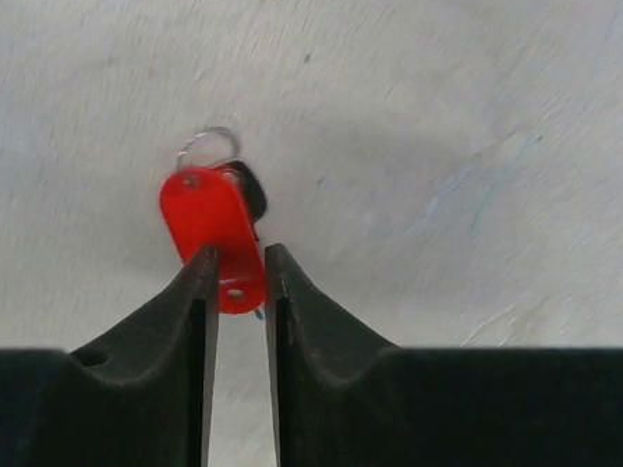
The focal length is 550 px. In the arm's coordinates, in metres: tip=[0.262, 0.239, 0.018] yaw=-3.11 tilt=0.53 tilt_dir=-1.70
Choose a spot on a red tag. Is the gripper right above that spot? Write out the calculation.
Red tag: at (213, 233)
Spot straight below the gripper: (241, 251)
Error right in the picture ~ -0.008 m
Error up in the picture ~ 0.005 m
Picture right, in the arm's axes = (cos(yaw), sin(yaw)) = (cos(-3.11), sin(-3.11)) = (-1.000, -0.032)
Picture up, in the arm's axes = (-sin(yaw), cos(yaw)) = (0.032, -1.000)
Move = error right * picture right + error up * picture up = -0.008 * (-1.000, -0.032) + 0.005 * (0.032, -1.000) = (0.008, -0.005) m
Target = tip + move = (0.262, 0.239) + (0.008, -0.005) = (0.270, 0.234) m
Length of the move = sqrt(0.008**2 + (-0.005)**2) = 0.009 m
Lined up (within 0.02 m)? 0.009 < 0.02, so yes
